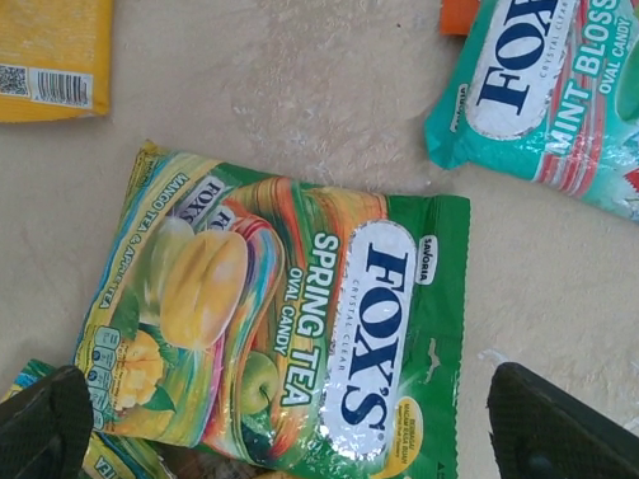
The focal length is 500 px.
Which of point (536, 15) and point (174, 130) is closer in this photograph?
point (536, 15)

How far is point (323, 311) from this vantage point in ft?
0.680

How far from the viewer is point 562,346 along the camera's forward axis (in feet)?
0.797

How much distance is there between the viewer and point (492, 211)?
0.250 metres

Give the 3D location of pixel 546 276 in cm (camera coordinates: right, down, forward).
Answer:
(10.9, 1.7, 24.7)

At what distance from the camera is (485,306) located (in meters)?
0.244

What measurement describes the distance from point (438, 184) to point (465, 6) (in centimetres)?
9.5

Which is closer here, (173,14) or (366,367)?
(366,367)

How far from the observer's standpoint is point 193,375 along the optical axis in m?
0.197

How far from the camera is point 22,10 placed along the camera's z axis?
23.8 centimetres

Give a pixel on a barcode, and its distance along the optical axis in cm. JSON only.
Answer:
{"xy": [61, 88], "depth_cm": 23.7}

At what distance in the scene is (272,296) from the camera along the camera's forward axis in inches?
8.10

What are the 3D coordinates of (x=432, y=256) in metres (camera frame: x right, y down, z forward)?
(0.051, 0.007, 0.229)

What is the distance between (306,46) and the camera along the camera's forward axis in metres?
0.259

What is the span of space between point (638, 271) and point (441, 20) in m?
0.159

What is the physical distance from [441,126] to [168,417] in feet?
0.588

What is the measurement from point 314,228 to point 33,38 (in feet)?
0.569

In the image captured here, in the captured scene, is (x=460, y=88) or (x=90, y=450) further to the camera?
(x=460, y=88)
